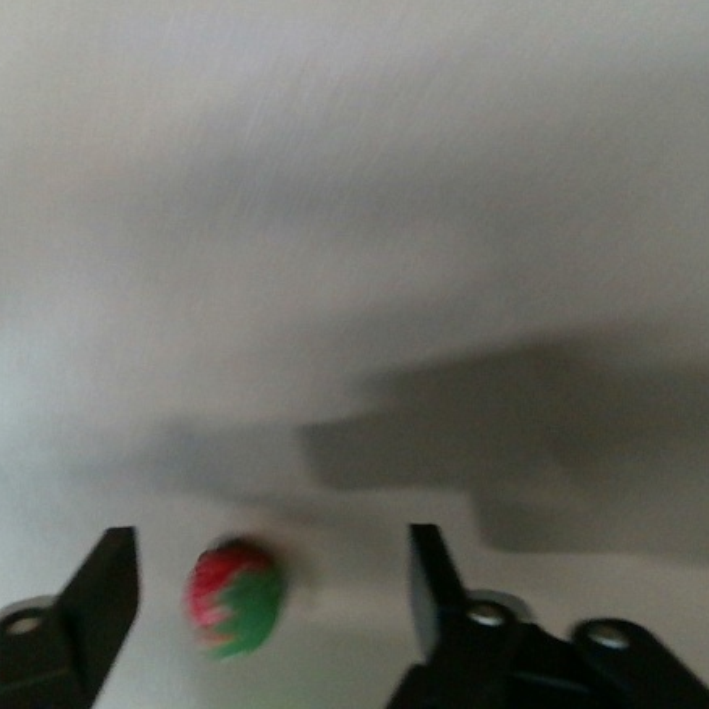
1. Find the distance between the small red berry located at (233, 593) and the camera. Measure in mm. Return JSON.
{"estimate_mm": 191}
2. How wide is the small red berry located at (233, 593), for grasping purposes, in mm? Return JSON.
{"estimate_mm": 34}
